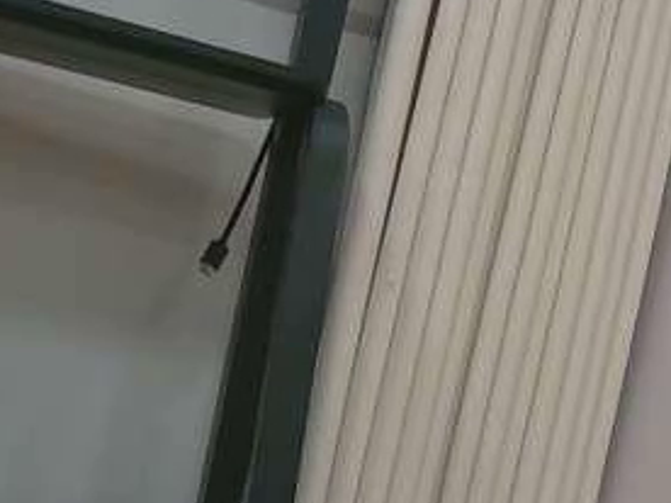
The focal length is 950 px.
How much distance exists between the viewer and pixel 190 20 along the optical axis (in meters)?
1.060

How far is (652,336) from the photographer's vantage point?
110.4 cm

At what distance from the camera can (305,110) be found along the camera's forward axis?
852mm

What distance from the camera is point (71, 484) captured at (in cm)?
107.1

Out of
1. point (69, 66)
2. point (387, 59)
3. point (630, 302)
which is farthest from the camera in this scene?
point (630, 302)

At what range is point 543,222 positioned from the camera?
1.051m

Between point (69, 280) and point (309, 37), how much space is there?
37.0cm

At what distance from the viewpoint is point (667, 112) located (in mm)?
1090

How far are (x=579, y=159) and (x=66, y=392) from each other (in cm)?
62.6

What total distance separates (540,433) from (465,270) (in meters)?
0.215

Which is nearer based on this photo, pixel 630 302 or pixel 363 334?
pixel 363 334

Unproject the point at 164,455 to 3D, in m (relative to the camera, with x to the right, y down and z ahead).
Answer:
(-0.197, 0.238, 1.102)

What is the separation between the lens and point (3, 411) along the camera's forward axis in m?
1.042

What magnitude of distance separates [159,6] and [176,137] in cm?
14.0

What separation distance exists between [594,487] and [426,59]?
53.7cm

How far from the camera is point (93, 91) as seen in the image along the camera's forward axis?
3.417ft

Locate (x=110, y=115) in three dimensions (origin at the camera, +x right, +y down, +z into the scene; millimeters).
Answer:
(-239, -144, 1048)

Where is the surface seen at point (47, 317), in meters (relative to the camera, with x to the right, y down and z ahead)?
(-0.310, 0.073, 1.048)

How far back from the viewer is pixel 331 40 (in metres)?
0.964

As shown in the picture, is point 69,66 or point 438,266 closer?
point 69,66

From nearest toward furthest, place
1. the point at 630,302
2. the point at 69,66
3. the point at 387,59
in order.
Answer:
the point at 69,66, the point at 387,59, the point at 630,302

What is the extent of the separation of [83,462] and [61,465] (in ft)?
0.077
